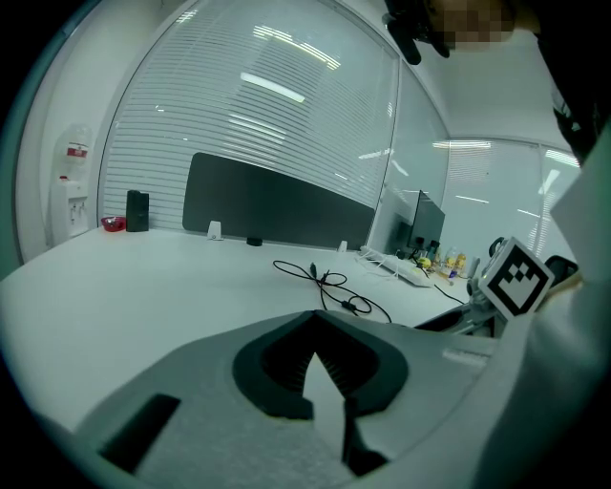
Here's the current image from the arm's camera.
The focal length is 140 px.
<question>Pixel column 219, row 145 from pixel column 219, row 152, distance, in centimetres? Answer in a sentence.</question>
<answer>As the crow flies, pixel column 219, row 145 to pixel column 219, row 152 is 2.2 centimetres.</answer>
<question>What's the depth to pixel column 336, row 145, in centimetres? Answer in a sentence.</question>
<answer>Along the camera's viewing axis, pixel column 336, row 145 is 53.1 centimetres out.</answer>
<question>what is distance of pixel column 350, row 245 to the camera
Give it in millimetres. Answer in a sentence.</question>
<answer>In camera coordinates, pixel column 350, row 245 has a depth of 693 millimetres.</answer>
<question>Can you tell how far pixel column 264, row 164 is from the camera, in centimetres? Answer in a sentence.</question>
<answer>Pixel column 264, row 164 sits 43.7 centimetres from the camera.</answer>
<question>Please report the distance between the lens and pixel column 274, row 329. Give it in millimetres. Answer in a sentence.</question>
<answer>The camera sees pixel column 274, row 329 at a depth of 78 millimetres.</answer>
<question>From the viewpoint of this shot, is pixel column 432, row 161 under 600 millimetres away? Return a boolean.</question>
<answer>false</answer>
